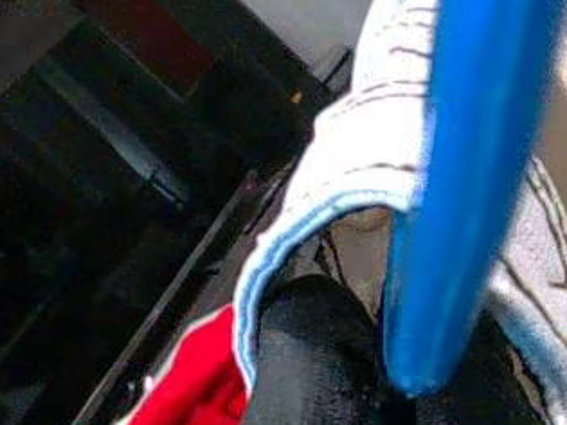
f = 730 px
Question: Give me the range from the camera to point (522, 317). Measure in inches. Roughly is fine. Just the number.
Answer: 3

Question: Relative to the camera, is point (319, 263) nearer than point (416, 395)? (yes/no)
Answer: no

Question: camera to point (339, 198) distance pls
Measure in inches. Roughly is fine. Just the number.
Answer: 3

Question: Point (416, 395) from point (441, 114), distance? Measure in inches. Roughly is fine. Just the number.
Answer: 1

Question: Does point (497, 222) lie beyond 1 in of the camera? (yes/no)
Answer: yes

